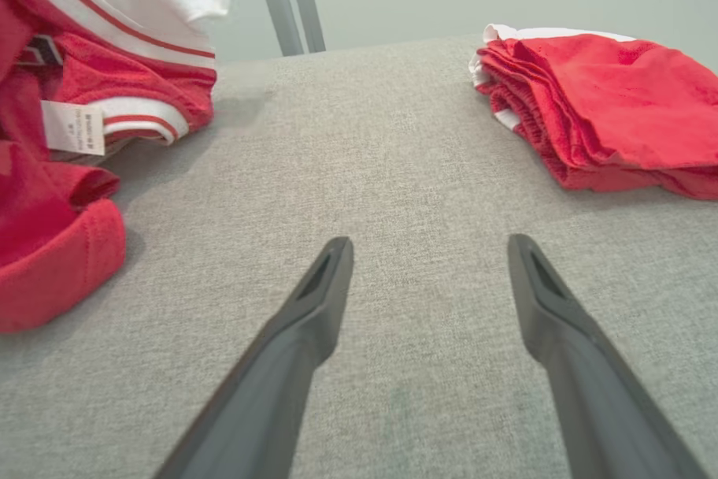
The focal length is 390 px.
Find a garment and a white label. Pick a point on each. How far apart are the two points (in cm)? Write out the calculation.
Garment: at (57, 15), depth ≈ 18.5 cm
White label: at (74, 121), depth ≈ 19.8 cm
Offset in the image plane ≈ 5.1 cm
Depth offset = 19.8 − 18.5 = 1.3 cm
Distance = √(offset in the image plane² + depth offset²) = √(5.1² + 1.3²) = 5.3 cm
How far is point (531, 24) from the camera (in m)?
0.717
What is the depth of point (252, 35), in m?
0.667
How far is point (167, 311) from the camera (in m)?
0.176
